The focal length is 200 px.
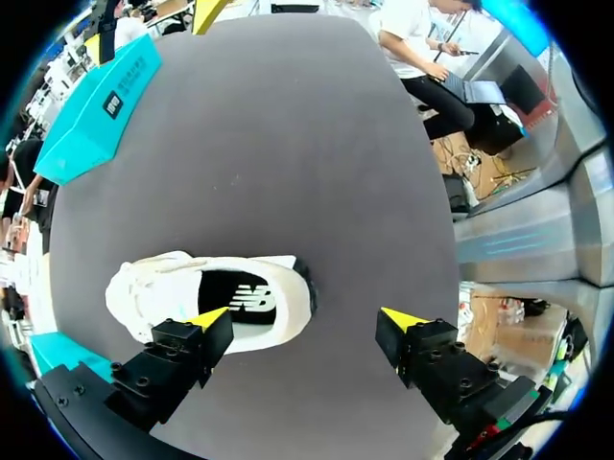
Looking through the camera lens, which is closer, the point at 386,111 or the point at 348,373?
the point at 348,373

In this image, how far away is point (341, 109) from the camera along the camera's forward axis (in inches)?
11.96

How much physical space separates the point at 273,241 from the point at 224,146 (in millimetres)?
169

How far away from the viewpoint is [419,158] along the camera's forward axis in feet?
0.984

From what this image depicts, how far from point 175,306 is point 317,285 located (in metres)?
0.169

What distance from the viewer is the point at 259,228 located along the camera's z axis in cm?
25.8

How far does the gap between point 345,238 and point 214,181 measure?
0.201 m

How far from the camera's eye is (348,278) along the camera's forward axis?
25.6cm

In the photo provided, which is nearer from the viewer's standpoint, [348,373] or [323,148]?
[348,373]

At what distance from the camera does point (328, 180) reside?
0.277 m

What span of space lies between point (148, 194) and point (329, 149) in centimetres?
29.9

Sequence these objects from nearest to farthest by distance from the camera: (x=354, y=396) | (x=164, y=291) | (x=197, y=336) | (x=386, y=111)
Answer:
(x=197, y=336), (x=164, y=291), (x=354, y=396), (x=386, y=111)

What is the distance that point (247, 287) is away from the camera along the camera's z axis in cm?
20.3

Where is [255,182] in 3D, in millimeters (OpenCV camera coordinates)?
(-68, -72, 268)

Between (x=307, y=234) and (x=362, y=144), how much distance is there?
0.172 m

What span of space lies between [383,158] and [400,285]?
0.196m

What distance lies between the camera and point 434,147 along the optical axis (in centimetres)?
120.7

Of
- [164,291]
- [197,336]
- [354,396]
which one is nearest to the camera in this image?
[197,336]

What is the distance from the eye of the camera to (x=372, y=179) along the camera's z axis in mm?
283

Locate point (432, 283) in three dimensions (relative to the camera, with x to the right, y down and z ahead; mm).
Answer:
(197, 75, 264)

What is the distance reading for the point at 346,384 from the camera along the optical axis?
229 millimetres

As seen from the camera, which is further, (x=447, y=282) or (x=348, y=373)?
(x=447, y=282)

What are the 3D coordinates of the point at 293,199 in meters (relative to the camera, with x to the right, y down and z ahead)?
(-0.016, -0.047, 0.268)
